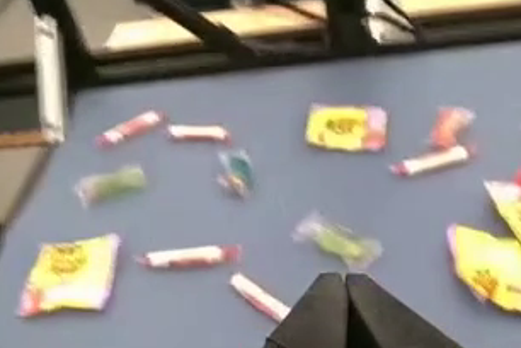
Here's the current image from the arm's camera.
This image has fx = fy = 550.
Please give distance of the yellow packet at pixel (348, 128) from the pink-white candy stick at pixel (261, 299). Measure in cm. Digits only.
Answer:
23.2
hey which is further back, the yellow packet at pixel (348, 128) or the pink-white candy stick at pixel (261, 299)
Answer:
yellow packet
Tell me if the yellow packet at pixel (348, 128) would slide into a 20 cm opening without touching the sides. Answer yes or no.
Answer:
Yes
